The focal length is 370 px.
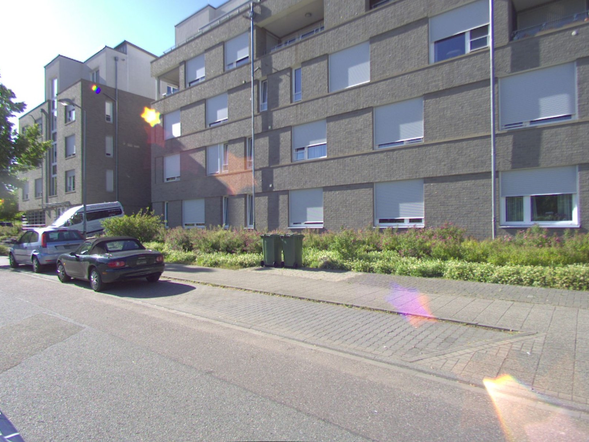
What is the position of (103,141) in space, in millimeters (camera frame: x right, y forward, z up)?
(-15967, 29826, 6484)

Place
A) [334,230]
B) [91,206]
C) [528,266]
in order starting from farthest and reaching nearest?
[91,206]
[334,230]
[528,266]

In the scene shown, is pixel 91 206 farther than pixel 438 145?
Yes

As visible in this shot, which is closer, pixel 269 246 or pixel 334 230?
pixel 269 246

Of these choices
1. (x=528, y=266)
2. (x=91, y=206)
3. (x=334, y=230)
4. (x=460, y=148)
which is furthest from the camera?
(x=91, y=206)

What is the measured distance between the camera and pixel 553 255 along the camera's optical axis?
31.1 ft

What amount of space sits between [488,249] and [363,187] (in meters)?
6.05

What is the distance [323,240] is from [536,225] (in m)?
6.47

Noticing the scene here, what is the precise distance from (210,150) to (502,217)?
15.8 m

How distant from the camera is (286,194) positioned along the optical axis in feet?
59.8

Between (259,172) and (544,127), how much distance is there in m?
12.1

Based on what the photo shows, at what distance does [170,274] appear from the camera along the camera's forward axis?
10.5 meters

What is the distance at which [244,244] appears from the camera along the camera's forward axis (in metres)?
14.2

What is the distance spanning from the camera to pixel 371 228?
46.9 ft

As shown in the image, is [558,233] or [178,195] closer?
[558,233]

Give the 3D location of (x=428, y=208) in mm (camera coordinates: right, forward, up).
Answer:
(4997, 14062, 469)

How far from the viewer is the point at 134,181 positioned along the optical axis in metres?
32.0

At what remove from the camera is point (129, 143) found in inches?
1247

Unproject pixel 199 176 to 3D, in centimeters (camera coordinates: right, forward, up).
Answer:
(-590, 2242, 268)

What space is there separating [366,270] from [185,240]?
8.42 meters

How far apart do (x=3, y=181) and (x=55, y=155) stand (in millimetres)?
14981

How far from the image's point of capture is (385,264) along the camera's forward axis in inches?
411

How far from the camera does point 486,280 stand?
29.1 feet
